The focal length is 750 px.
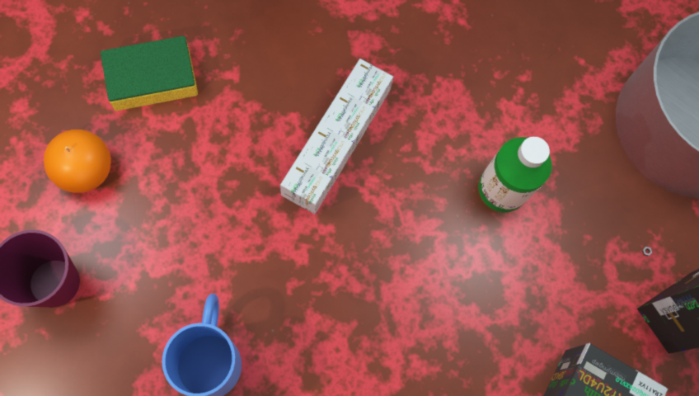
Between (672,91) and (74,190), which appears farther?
(672,91)

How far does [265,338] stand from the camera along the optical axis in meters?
0.846

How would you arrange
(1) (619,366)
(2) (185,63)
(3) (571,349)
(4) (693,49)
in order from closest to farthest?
(1) (619,366)
(3) (571,349)
(2) (185,63)
(4) (693,49)

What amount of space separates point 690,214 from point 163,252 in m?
0.637

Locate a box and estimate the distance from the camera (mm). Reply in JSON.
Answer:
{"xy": [336, 136], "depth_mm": 878}

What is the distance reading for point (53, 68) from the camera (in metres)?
0.926

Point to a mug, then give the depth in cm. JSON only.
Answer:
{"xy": [202, 356], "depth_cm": 83.2}

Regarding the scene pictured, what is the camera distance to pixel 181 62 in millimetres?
902

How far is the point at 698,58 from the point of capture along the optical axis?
3.213 ft

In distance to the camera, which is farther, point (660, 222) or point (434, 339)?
point (660, 222)

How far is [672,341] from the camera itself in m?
0.845

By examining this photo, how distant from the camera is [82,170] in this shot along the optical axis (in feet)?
2.720

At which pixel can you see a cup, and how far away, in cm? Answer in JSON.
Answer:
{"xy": [36, 271], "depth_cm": 84.8}

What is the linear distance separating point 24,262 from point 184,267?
0.562 feet

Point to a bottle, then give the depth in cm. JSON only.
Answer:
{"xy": [515, 173], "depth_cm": 81.1}

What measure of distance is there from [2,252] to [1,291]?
4.1 centimetres

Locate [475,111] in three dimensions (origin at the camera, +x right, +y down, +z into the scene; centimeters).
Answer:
(15.8, -10.8, 94.4)

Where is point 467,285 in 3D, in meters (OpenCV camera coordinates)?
(0.138, 0.102, 0.878)

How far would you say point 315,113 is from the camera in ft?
3.051

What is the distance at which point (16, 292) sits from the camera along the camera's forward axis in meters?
0.800

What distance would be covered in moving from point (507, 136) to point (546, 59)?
123 millimetres
